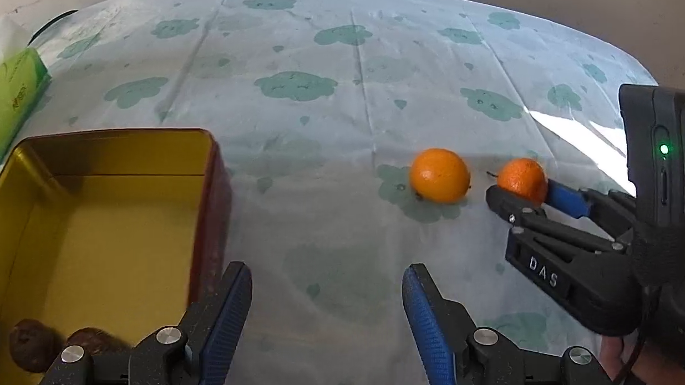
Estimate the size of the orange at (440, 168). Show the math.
Physical span ≈ 3.5 cm
Edges: (440, 148), (440, 203)
Span in the image = 203 - 148 = 55 px
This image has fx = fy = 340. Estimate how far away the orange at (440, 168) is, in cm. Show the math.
Distance from the camera = focal length × physical span / span in the image = 340 × 3.5 / 55 = 21.6 cm
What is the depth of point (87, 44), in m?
0.345
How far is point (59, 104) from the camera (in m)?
0.275
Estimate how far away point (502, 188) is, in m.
0.212
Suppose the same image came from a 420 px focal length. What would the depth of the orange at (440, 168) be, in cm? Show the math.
Distance from the camera = focal length × physical span / span in the image = 420 × 3.5 / 55 = 26.7 cm
